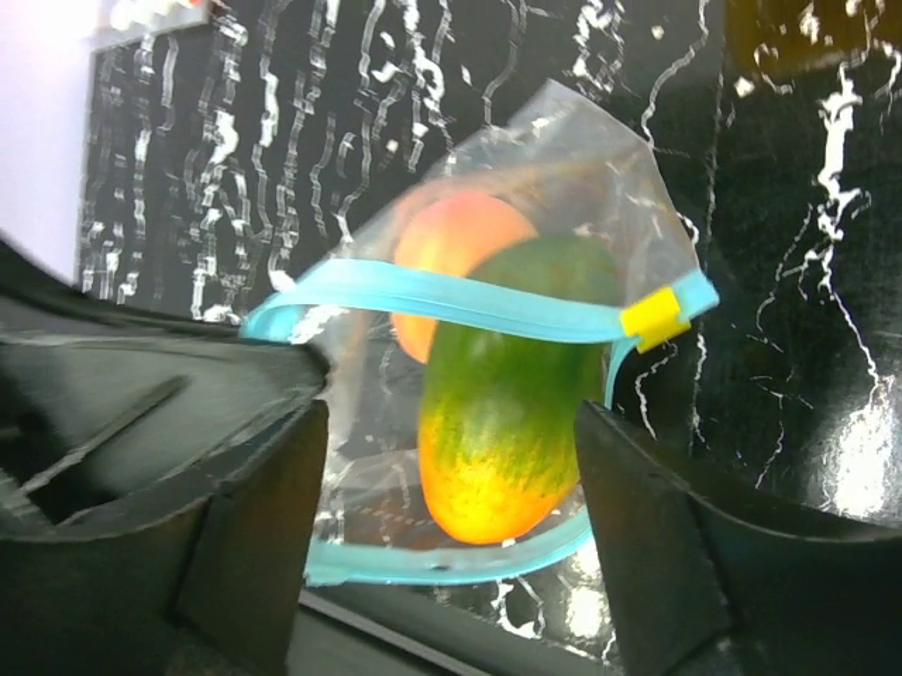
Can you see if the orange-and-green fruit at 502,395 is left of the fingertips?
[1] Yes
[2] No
2

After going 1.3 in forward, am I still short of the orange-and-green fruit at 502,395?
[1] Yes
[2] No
2

